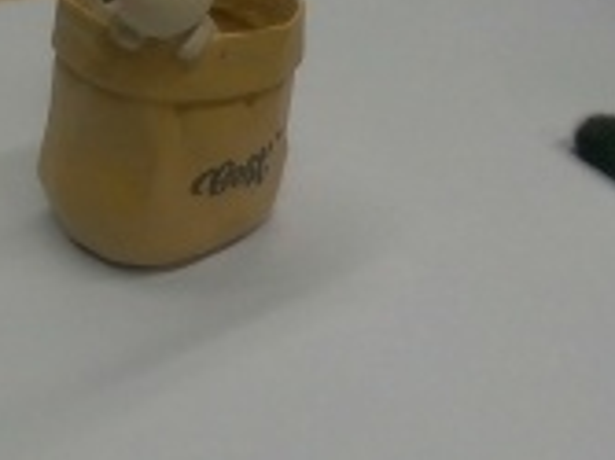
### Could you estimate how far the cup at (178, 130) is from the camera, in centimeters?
The cup at (178, 130) sits about 23.2cm away.

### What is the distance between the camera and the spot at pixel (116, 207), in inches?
Around 9.6in.

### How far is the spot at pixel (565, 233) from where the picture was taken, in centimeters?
About 31.7cm from the camera.

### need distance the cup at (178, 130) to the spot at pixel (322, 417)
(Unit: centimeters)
About 9.1cm apart.

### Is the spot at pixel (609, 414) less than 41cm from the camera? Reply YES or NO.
YES.

